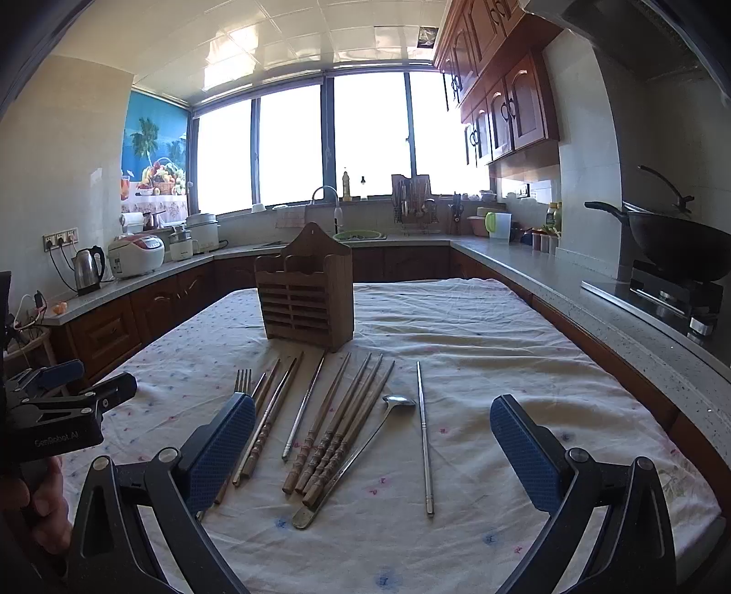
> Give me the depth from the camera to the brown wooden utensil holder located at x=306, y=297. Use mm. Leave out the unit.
396
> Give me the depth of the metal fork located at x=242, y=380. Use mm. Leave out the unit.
328
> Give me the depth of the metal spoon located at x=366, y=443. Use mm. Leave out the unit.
229
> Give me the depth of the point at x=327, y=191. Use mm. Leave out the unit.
2062
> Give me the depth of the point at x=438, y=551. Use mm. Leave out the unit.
126
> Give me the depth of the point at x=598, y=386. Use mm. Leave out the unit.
257
